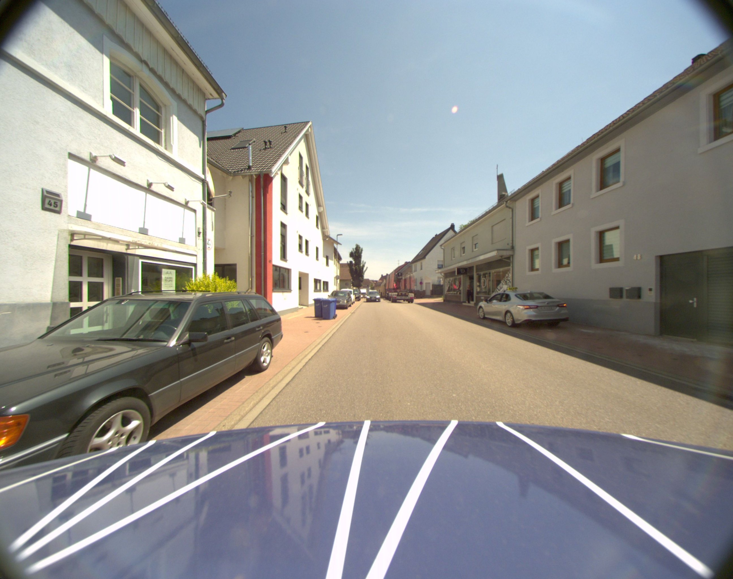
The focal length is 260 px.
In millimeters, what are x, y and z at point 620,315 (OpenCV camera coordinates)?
(8541, 793, 8700)

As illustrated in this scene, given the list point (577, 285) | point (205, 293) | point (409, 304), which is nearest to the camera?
point (205, 293)

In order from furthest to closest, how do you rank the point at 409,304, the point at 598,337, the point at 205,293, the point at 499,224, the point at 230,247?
the point at 409,304
the point at 499,224
the point at 230,247
the point at 598,337
the point at 205,293

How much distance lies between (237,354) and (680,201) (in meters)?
11.5

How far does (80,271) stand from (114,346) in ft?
9.24

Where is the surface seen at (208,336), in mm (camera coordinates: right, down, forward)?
(-2161, 593, 3486)

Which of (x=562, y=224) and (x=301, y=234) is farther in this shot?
(x=301, y=234)

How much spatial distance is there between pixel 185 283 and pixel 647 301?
13.9 m

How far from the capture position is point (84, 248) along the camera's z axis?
4440 mm

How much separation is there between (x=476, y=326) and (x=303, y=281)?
1366 centimetres

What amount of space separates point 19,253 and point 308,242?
16.9 m

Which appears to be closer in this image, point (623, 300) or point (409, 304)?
point (623, 300)

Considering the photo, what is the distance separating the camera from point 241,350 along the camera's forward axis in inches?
156

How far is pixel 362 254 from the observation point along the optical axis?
153 feet

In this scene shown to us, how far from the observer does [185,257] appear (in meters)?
7.21

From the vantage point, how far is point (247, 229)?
12951 mm

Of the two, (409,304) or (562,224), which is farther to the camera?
(409,304)

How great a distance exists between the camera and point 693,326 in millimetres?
6811

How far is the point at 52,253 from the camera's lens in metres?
4.28

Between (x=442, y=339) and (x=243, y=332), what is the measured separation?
6.20 meters

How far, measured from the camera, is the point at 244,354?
13.4 ft

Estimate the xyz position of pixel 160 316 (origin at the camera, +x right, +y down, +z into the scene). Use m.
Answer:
(-2.52, 0.30, 3.13)

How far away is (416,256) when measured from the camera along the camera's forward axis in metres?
52.5
